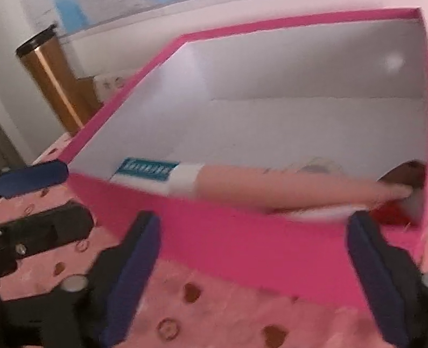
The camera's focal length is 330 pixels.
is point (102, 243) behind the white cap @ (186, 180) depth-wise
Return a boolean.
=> true
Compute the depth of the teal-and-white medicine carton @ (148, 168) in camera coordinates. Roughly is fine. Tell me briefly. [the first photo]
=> It's about 323 mm away.
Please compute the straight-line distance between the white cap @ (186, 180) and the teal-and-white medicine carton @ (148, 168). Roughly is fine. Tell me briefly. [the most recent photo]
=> Just about 97 mm.
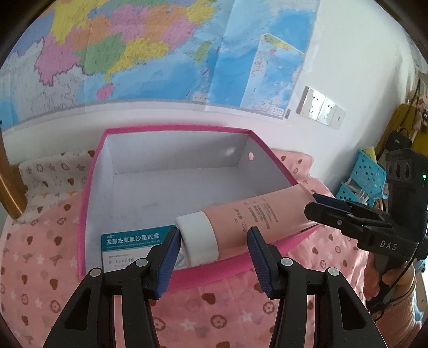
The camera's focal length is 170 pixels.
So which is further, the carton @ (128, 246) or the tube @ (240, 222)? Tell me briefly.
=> Farther: the carton
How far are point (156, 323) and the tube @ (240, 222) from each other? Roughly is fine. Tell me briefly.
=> About 170 mm, straight-line.
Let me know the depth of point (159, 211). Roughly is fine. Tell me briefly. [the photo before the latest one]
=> Roughly 211 mm from the viewpoint.
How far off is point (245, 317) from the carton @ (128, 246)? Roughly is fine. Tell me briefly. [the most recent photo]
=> Roughly 182 mm.
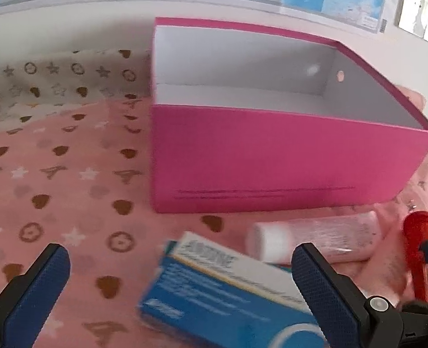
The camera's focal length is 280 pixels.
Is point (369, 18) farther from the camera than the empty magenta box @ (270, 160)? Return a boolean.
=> true
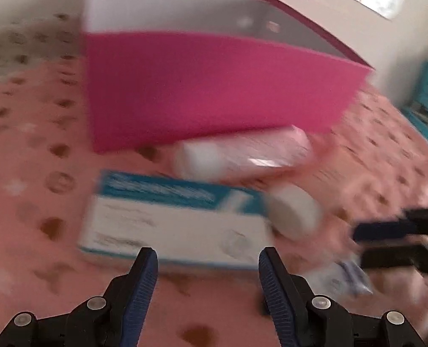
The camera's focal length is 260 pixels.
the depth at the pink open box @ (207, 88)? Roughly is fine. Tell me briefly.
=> The camera is 196 mm from the pink open box @ (207, 88).
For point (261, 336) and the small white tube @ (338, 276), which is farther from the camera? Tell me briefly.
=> The small white tube @ (338, 276), by depth.
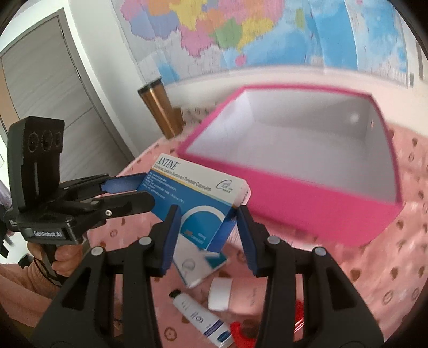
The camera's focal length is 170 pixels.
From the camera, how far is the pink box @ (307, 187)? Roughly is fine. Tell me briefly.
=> 122 mm or so.
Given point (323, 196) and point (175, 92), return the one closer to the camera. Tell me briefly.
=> Point (323, 196) is closer.
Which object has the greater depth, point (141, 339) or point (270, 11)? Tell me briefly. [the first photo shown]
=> Point (270, 11) sits farther back.
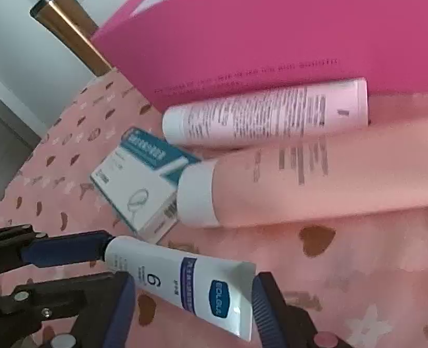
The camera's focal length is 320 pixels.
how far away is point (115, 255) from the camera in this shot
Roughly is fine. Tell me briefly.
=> Somewhere near 168 mm.
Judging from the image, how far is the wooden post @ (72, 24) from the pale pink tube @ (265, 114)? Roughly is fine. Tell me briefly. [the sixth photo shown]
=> It comes to 459 mm.
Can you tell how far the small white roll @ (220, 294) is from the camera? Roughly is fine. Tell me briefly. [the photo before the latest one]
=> 138 mm, roughly.
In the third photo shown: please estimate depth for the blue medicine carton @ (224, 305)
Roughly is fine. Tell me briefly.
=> Its depth is about 140 mm.
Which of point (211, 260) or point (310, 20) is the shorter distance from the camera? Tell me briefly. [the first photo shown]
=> Should be point (211, 260).
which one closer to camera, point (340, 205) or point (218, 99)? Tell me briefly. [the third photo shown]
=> Point (340, 205) is nearer the lens.
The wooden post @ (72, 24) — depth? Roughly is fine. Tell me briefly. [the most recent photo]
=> I'd say 483 mm.
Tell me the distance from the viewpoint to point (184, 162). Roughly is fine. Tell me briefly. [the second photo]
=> Somewhere near 342 mm.
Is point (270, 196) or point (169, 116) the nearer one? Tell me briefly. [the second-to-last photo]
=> Point (270, 196).
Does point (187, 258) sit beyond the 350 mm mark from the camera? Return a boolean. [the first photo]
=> false
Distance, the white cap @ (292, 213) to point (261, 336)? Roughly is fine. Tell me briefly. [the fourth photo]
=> About 85 mm, straight-line.
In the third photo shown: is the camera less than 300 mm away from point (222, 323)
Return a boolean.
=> true
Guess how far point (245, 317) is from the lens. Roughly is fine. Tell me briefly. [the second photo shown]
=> I'd say 174 mm.
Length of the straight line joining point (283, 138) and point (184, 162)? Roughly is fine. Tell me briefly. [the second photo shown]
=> Somewhere around 283 mm.
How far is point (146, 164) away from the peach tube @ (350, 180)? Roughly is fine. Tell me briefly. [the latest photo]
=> Straight line: 153 mm.
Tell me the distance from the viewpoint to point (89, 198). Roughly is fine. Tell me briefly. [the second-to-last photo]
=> The depth is 155 mm.
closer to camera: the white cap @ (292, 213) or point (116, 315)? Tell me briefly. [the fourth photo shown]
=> Point (116, 315) is closest.
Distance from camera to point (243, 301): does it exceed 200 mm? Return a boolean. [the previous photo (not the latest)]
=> false
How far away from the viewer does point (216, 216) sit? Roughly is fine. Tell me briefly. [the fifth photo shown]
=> About 111 mm from the camera.
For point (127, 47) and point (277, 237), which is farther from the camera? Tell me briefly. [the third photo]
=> Point (127, 47) is the more distant one.
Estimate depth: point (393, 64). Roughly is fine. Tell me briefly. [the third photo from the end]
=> It's about 613 mm away.
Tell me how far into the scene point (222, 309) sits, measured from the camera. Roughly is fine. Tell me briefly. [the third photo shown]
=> Maybe 139 mm.
